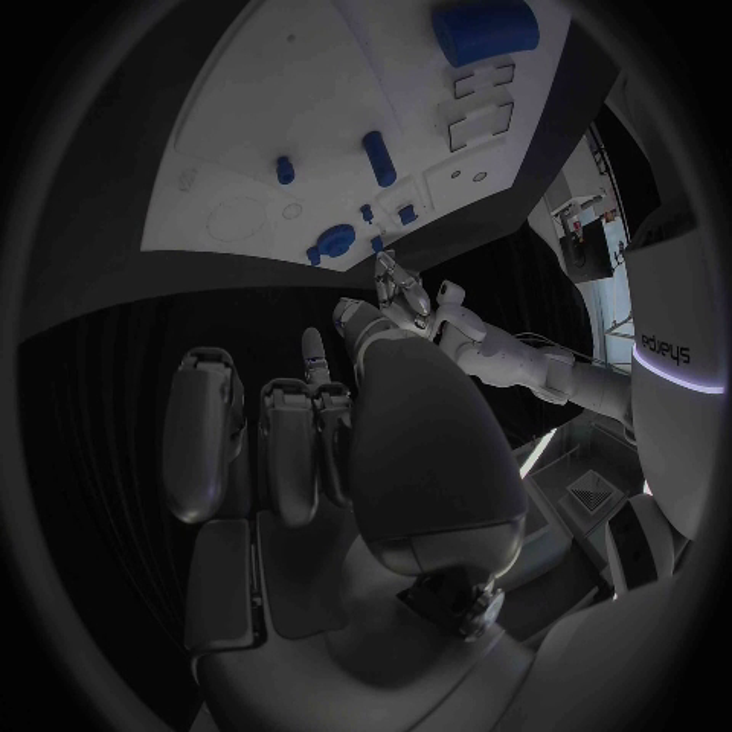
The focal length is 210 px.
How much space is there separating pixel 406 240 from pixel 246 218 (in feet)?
1.164

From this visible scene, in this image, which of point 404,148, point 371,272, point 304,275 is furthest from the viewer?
point 371,272

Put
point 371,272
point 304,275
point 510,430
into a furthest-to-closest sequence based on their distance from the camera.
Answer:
point 510,430 > point 371,272 > point 304,275

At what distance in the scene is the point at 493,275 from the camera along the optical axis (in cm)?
108.9

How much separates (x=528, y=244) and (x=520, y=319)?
443 mm

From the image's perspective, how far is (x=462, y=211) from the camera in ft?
1.127

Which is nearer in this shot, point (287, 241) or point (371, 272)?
point (287, 241)

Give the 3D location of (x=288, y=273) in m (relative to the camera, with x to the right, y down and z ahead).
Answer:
(-0.142, -0.146, 0.374)

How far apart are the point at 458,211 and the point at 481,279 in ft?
3.133

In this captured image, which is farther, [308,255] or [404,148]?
[308,255]

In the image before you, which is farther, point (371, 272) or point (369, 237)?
point (371, 272)

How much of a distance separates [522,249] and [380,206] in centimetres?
140.1

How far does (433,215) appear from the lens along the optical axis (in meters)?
0.332

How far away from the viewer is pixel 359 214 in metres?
0.265

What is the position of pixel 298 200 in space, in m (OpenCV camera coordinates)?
(-0.069, -0.146, 0.191)

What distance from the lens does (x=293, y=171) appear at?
125 mm

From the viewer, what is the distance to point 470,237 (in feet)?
1.748

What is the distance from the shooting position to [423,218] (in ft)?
1.095

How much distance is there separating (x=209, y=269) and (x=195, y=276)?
24 mm

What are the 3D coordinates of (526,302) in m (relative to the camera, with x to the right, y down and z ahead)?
(1.098, -0.336, 1.067)

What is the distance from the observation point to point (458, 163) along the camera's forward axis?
18.9 cm

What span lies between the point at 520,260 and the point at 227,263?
5.136 feet

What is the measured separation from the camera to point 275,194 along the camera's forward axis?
16.7cm
